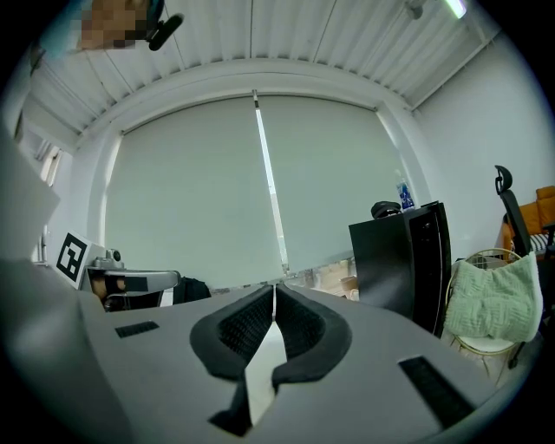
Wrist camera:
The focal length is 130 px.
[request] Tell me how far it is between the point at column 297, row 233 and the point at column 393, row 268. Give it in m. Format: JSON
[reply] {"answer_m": 0.611}
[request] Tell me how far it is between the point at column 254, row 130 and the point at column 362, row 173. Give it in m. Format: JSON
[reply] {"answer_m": 1.076}
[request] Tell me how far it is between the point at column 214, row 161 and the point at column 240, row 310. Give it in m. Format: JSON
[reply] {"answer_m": 1.129}
